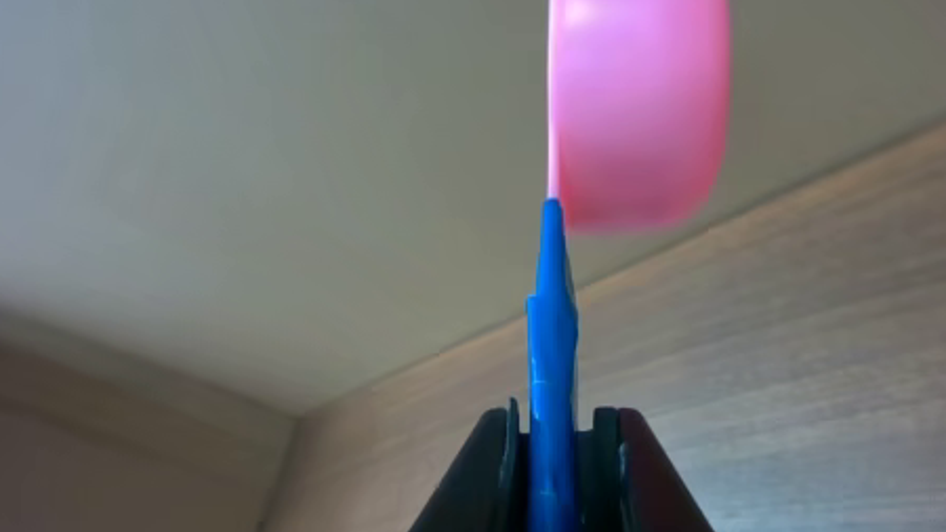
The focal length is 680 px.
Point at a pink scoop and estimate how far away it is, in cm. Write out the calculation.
Position in the image: (638, 59)
Opposite edges: (549, 65), (728, 65)
Size in the image = 728 - 549 = 179 px
True size ≈ 3.5 cm
Depth = focal length × true size / size in the image = 680 × 3.5 / 179 = 13.3 cm
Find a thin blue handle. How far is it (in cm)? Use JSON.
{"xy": [553, 343], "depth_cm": 8.6}
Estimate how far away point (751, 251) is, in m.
0.48
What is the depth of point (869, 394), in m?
0.36
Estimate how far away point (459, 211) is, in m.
0.56
